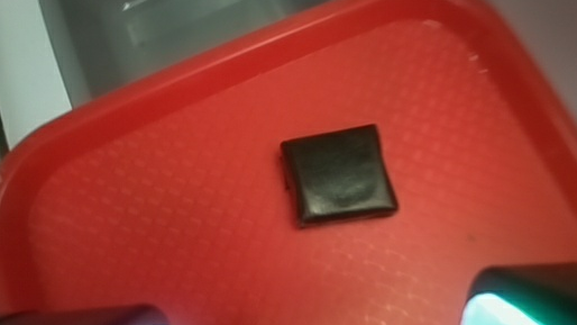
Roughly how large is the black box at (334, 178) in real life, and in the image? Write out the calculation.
Actual span ≈ 4.4 cm
Edge pixels: (288, 187), (385, 169)
Span in pixels = √((385 - 288)² + (187 - 169)²) = 99 px
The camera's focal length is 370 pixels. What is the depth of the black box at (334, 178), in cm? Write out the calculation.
Distance from the camera = focal length × actual span / span in pixels = 370 × 4.4 / 99 = 16.4 cm
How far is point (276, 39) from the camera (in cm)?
19.4
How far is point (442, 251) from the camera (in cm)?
18.1
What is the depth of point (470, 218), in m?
0.185
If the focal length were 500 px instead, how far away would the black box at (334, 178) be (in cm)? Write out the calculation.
Distance from the camera = focal length × actual span / span in pixels = 500 × 4.4 / 99 = 22.2 cm
